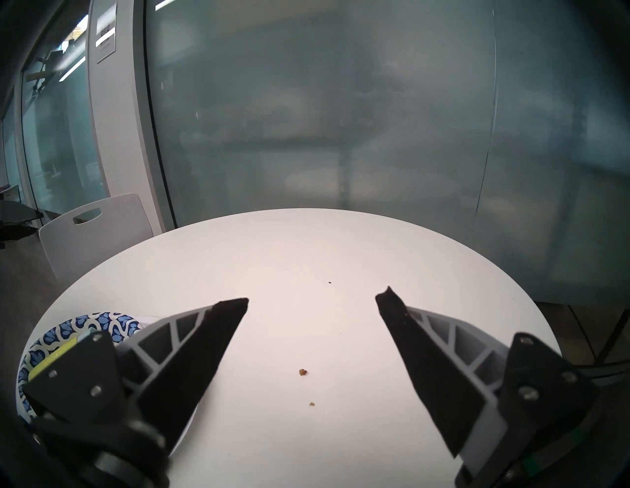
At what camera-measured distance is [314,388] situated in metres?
0.25

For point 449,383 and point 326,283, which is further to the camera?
point 326,283

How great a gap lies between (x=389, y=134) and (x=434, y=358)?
2.478 ft

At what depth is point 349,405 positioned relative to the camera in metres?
0.23

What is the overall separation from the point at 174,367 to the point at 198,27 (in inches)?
45.52

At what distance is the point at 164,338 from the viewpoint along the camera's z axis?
0.08 metres

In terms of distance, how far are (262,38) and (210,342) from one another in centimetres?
95.0

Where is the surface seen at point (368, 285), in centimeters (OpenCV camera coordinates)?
(10.0, 8.2, 41.9)

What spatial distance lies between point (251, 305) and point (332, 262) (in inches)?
7.43

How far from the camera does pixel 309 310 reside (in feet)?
1.20

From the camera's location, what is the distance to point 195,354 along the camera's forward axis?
0.08 m

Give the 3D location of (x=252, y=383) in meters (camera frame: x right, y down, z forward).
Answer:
(-0.068, 0.166, 0.258)

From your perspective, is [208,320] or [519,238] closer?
[208,320]

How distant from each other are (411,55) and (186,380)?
2.701 ft

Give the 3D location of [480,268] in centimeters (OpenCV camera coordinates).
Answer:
(34.1, 6.1, 45.2)

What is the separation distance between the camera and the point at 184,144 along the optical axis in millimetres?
1012

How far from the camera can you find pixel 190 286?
43.4 centimetres

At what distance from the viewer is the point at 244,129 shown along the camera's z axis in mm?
880

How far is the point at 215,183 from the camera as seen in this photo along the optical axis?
1.04 m

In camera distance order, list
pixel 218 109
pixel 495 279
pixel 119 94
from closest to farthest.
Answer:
pixel 495 279 → pixel 218 109 → pixel 119 94

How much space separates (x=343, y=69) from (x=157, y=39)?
85.2 centimetres

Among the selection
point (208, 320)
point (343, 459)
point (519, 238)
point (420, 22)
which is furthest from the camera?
point (519, 238)

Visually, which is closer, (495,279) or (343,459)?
(343,459)
